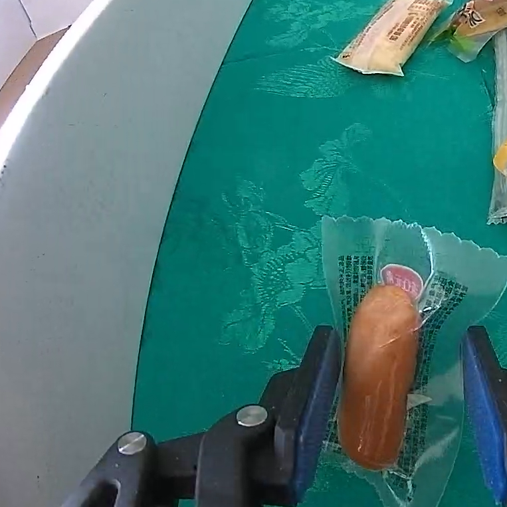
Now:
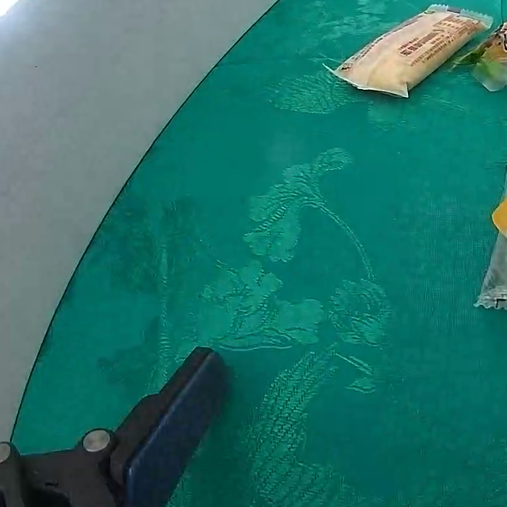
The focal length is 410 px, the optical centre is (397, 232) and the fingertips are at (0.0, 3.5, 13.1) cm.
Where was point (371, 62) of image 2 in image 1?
[367, 49]
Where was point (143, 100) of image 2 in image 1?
[176, 105]
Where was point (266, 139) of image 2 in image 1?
[294, 124]
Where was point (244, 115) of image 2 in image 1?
[268, 106]
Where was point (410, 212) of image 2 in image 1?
[427, 166]
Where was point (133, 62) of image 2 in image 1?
[167, 76]
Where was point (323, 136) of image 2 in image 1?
[341, 115]
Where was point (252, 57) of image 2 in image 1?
[253, 53]
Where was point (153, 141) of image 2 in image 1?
[191, 139]
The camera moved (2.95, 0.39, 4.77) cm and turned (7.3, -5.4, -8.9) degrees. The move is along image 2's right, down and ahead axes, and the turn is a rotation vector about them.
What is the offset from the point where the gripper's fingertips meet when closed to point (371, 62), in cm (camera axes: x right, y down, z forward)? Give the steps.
In image 1: (367, 49)
Lens distortion: large, but it has little effect on this depth
With the camera's turn undone = (367, 49) rotated by (-7.3, 5.4, 8.9) degrees = (429, 109)
Shift in x = 429 - 371 = 58 px
Pixels from centre = 429 - 397 = 32 px
Depth = (focal length · move right - pixels from centre · move ahead) / shift = (410 · 2.95 - 32 · 4.77) / 58 = (1209.5 - 152.64) / 58 = 1056.86 / 58 = 18.2 cm
Right of the camera ≈ -1.3 cm
Down from the camera ≈ -8.1 cm
From the fingertips = (right, down, depth) - fingertips = (-1.3, -8.1, 18.2) - (0.0, 3.5, 13.1) = (-1.3, -11.6, 5.1) cm
Between the fingers? no
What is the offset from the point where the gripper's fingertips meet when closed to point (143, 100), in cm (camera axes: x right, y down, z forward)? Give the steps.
In image 1: (176, 105)
Lens distortion: too large to triangulate
Estimated depth ≈ 15.2 cm
Right of the camera ≈ -11.5 cm
Down from the camera ≈ -6.0 cm
From the fingertips = (right, down, depth) - fingertips = (-11.5, -6.0, 15.2) - (0.0, 3.5, 13.1) = (-11.5, -9.5, 2.1) cm
Between the fingers? no
